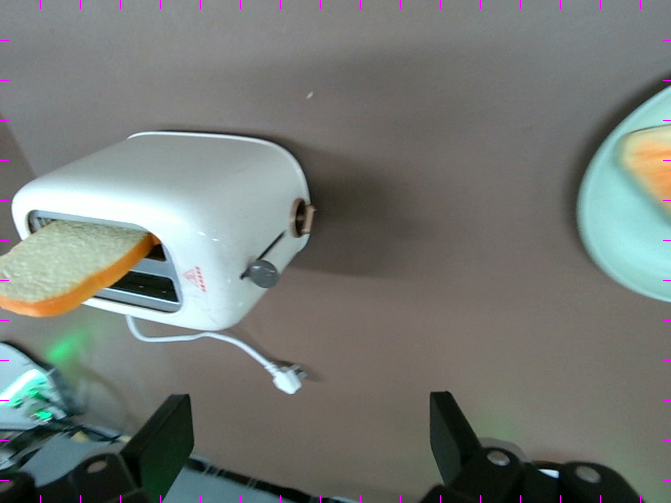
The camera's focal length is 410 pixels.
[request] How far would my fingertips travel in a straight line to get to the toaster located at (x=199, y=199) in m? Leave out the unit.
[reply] 0.194
